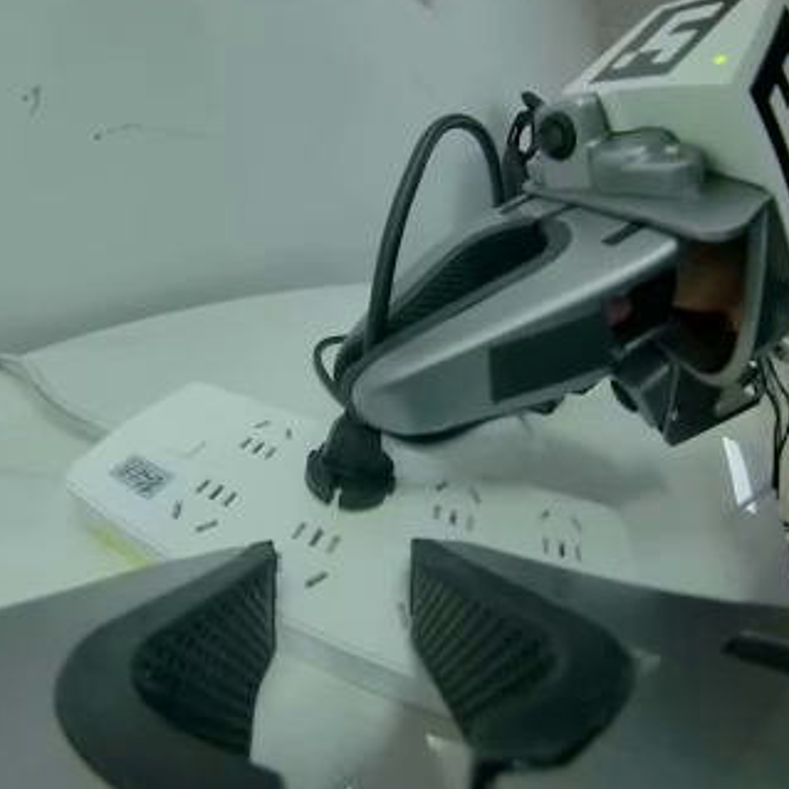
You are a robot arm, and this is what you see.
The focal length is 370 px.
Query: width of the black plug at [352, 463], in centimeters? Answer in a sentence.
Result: For the black plug at [352, 463], the width is 2.5 cm.
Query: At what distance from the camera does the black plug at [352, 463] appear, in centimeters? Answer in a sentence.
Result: Measured from the camera, the black plug at [352, 463] is 11.0 cm away.
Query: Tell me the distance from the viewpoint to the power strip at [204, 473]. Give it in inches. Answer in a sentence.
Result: From the lens, the power strip at [204, 473] is about 4.5 in away.
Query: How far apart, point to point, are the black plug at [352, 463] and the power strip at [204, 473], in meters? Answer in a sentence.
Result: The distance of the black plug at [352, 463] from the power strip at [204, 473] is about 0.049 m.
